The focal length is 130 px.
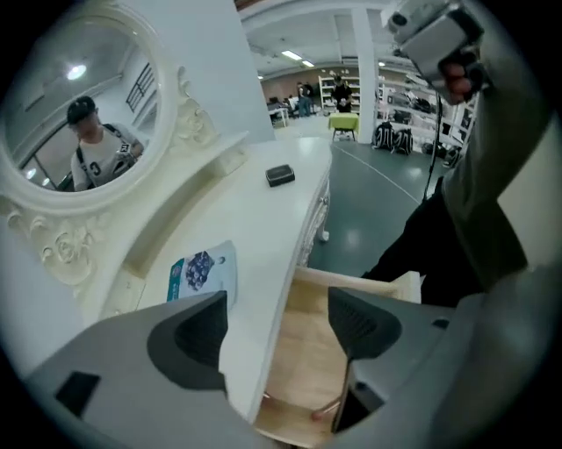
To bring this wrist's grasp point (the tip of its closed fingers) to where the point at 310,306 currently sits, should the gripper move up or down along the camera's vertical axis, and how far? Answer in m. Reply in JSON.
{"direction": "down", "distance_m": 0.122}

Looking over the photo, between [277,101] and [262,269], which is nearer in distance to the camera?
[262,269]

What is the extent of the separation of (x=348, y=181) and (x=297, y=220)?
4.796 ft

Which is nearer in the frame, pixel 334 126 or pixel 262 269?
pixel 262 269

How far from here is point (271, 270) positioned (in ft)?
0.610

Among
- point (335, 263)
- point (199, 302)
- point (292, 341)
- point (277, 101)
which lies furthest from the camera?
point (277, 101)

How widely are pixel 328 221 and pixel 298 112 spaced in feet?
17.106

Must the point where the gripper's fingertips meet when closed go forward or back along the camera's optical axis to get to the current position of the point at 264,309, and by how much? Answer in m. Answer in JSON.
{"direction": "forward", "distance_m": 0.044}

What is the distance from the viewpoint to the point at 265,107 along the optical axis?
2.342ft

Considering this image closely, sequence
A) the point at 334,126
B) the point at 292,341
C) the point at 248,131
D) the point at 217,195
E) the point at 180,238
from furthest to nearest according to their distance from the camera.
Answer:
the point at 334,126, the point at 248,131, the point at 217,195, the point at 180,238, the point at 292,341

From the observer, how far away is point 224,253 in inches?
8.82

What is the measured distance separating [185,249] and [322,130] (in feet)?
12.525

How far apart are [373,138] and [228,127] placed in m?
2.475

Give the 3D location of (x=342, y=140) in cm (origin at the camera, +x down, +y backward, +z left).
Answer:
(-159.8, -213.0, -118.9)

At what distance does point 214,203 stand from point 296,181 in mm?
217

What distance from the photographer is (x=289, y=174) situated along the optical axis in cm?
29.7

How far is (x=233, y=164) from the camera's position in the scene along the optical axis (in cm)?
41.6

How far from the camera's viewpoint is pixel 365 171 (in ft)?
4.716

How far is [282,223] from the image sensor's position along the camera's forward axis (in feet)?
0.774

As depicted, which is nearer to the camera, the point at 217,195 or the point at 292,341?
the point at 292,341

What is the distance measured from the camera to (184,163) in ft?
1.156

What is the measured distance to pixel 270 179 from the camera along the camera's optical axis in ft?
0.984

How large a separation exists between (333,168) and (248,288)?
1.784 metres

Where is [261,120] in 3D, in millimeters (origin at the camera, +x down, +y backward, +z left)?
(-652, -699, 111)

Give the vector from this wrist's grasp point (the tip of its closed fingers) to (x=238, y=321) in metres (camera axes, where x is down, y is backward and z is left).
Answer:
(0.076, -0.040, 0.062)

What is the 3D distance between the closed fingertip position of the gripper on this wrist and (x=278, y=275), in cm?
7.2

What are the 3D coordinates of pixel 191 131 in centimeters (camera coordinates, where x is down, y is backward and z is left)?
(-31.4, -34.5, 29.3)
